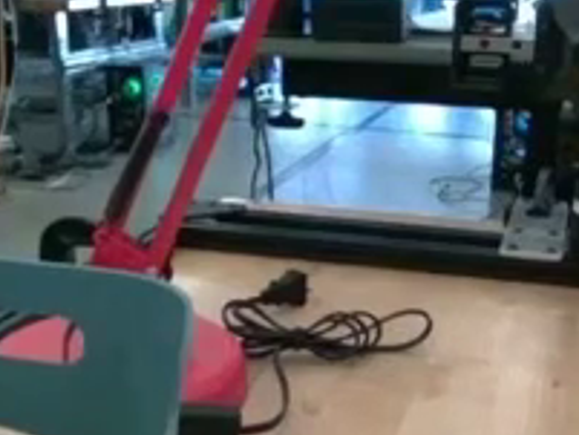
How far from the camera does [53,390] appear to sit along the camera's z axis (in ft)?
1.29

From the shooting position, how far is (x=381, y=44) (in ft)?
3.75

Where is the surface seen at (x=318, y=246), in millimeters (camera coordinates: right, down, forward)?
(27, 26, 799)

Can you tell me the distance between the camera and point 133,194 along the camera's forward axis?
0.51m

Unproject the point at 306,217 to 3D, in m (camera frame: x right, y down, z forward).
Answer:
(0.019, 0.002, 0.881)

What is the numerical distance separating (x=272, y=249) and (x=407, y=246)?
11.7cm

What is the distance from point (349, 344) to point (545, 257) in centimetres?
22.8

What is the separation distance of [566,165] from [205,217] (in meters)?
0.33

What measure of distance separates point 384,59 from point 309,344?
1.970 feet

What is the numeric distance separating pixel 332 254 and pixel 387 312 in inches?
5.41

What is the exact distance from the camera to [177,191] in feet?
1.57

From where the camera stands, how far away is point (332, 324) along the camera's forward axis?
62.0cm

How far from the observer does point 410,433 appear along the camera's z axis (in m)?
0.49

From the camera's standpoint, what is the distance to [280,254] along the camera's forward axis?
806 millimetres

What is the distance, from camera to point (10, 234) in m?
3.80

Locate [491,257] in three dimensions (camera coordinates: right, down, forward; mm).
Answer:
(165, 33, 750)

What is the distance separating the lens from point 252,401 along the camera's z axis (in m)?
0.53

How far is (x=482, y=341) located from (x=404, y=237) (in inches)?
8.65
